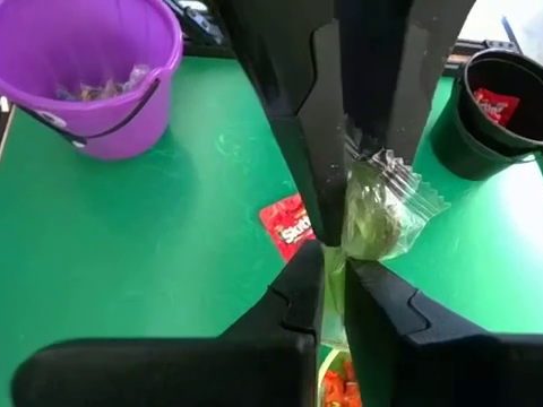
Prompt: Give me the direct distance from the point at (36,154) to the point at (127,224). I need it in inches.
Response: Around 5.3 inches, point to point.

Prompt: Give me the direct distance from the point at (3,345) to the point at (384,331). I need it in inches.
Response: Around 15.6 inches, point to point.

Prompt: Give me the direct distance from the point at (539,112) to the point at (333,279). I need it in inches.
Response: Around 20.1 inches, point to point.

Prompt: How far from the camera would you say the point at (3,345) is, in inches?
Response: Depth: 13.6 inches.

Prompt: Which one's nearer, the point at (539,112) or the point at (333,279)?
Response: The point at (333,279), by the look of it.

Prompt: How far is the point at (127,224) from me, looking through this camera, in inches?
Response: The camera is 16.0 inches from the point at (127,224).

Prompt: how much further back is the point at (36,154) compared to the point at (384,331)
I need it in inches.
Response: The point at (36,154) is farther by 14.4 inches.

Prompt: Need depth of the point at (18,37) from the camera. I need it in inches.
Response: Estimated at 14.0 inches.

